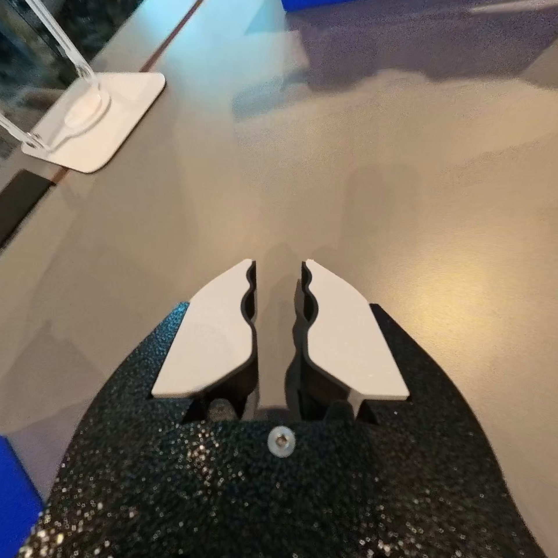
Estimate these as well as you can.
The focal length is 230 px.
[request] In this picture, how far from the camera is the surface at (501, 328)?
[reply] It's about 122 millimeters away.
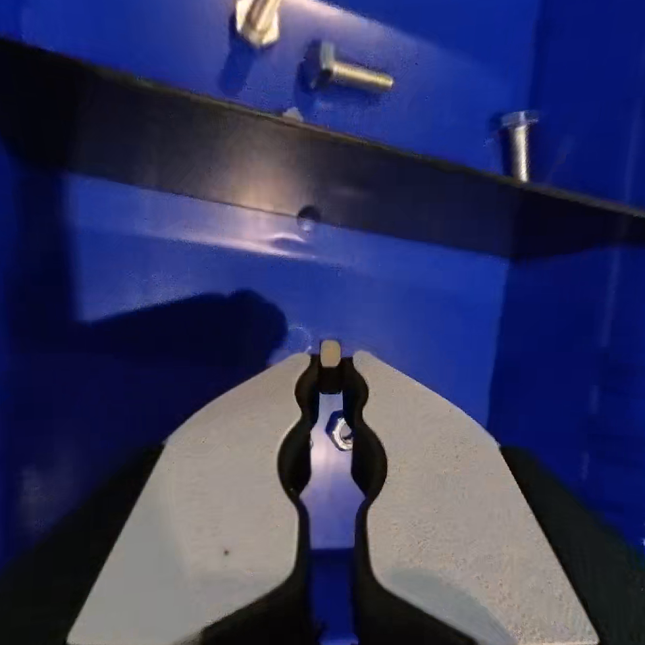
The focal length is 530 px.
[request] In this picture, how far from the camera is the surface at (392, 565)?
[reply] It's about 67 millimeters away.
